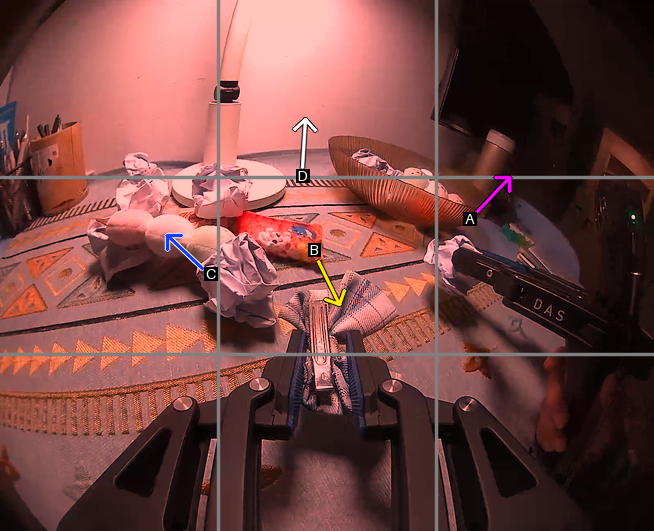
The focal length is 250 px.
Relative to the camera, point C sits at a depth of 15.1 centimeters.
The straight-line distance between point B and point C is 12.7 centimeters.
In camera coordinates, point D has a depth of 38.7 centimeters.
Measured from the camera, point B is 13.2 centimeters away.
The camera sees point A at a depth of 48.6 centimeters.
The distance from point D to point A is 52.4 centimeters.
